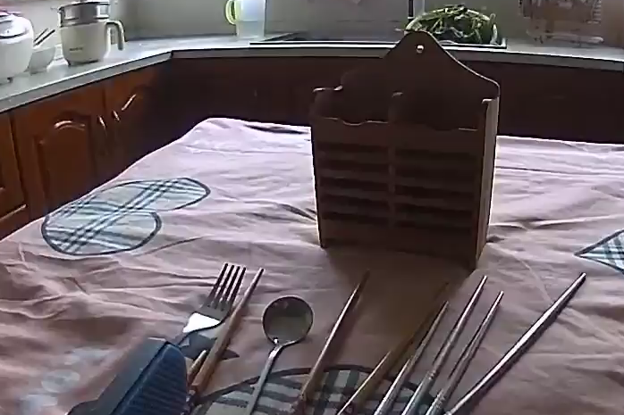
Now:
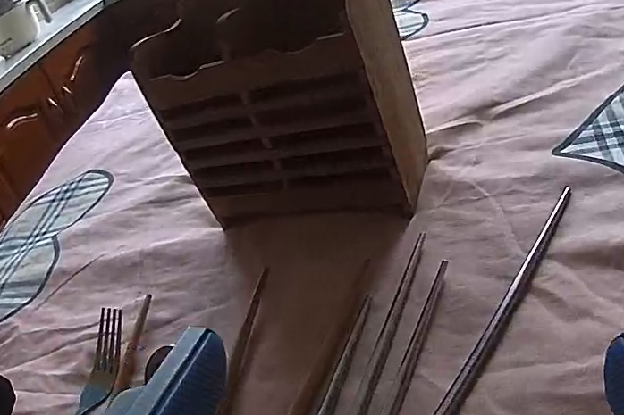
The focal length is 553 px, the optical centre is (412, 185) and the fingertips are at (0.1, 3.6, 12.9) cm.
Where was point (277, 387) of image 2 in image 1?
[378, 339]
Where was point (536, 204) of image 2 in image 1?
[562, 278]
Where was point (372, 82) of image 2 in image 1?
[482, 168]
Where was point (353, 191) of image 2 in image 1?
[440, 241]
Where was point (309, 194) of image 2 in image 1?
[406, 235]
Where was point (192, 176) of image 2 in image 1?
[314, 200]
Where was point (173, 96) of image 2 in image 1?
[337, 135]
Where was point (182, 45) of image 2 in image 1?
[342, 104]
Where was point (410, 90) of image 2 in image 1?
[489, 188]
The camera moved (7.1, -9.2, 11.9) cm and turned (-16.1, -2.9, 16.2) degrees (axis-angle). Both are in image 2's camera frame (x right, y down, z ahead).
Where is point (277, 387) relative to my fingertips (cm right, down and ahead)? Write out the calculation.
Same point in image 1: (378, 339)
Lens distortion: noticeable, but triangulation still works here
With the camera's turn undone = (378, 339) rotated by (16.1, 2.9, -16.2) degrees = (428, 181)
Disparity in y = 181 − 387 = -206 px
Pixels from centre = 181 − 185 = -4 px
Depth = (focal length × move down − pixels from centre × move ahead) ÷ disparity = (553 × (-9.2) − (-4) × 11.9) ÷ (-206) = (-5087.6 − (-47.6)) ÷ (-206) = -5040 ÷ (-206) = 24.5 cm
Right of the camera ≈ -6.4 cm
Down from the camera ≈ 9.7 cm
Offset = (right, down, depth) − fingertips = (-6.4, 9.7, 24.5) − (0.1, 3.6, 12.9) = (-6.5, 6.1, 11.6) cm
Between the fingers? no
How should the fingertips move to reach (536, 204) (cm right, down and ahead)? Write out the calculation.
Same point in image 1: (562, 278)
Lens distortion: small
With the camera's turn undone = (562, 278) rotated by (16.1, 2.9, -16.2) degrees = (591, 73)
Disparity in y = 73 − 204 = -131 px
Pixels from centre = 73 − 185 = -112 px
Depth = (focal length × move down − pixels from centre × move ahead) ÷ disparity = (553 × (-9.2) − (-112) × 11.9) ÷ (-131) = (-5087.6 − (-1332.8)) ÷ (-131) = -3754.8 ÷ (-131) = 28.7 cm
Right of the camera ≈ 6.6 cm
Down from the camera ≈ 1.0 cm
Offset = (right, down, depth) − fingertips = (6.6, 1.0, 28.7) − (0.1, 3.6, 12.9) = (6.5, -2.6, 15.8) cm
Between the fingers? no
